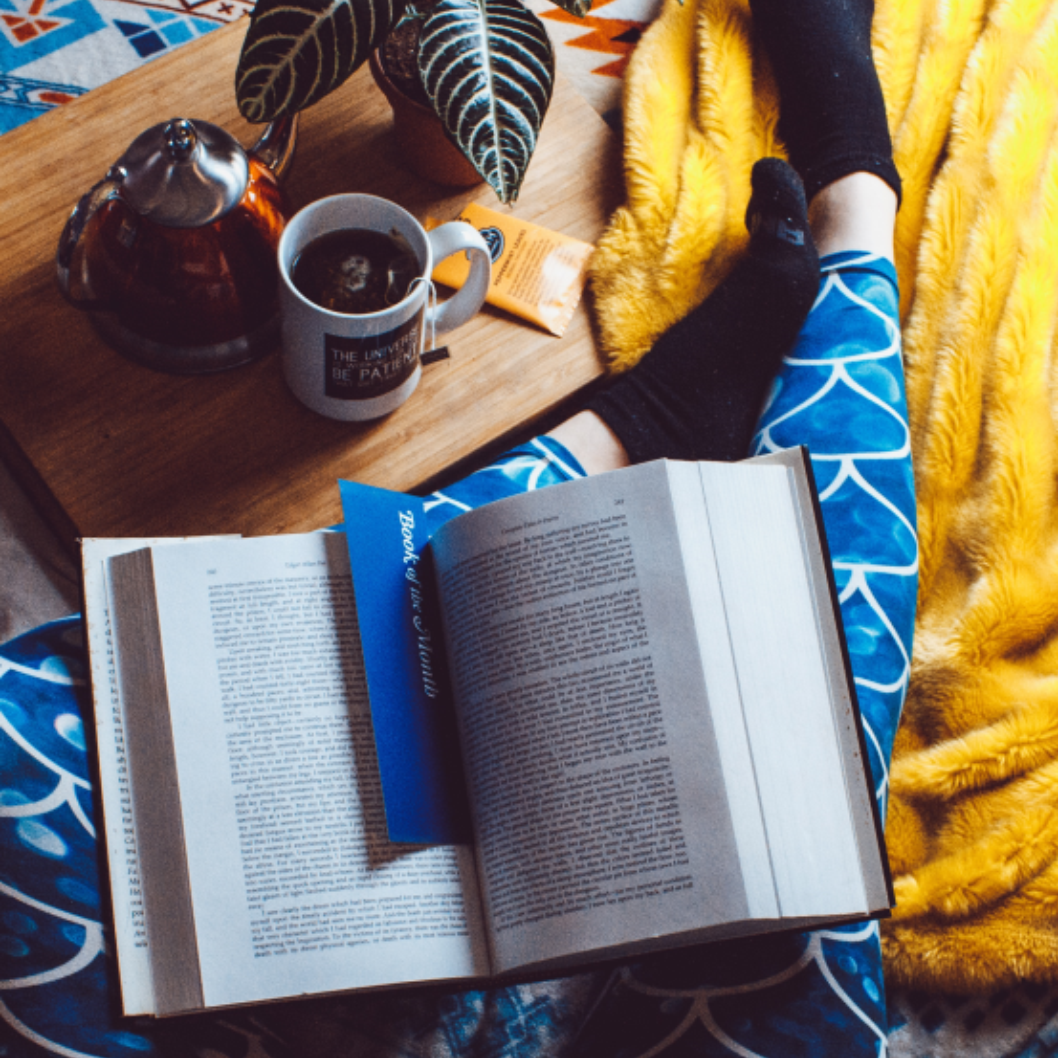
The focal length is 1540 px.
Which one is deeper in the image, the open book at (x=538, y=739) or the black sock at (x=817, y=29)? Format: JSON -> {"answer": "black sock"}
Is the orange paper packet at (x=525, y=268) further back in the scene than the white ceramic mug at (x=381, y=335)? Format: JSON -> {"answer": true}
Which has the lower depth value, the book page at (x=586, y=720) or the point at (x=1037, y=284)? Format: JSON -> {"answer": "book page at (x=586, y=720)"}
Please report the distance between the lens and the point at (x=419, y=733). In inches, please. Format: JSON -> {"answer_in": 29.3}
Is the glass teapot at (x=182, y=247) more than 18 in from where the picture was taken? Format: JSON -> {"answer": true}
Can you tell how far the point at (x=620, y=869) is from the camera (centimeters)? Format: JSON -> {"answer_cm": 71.0}
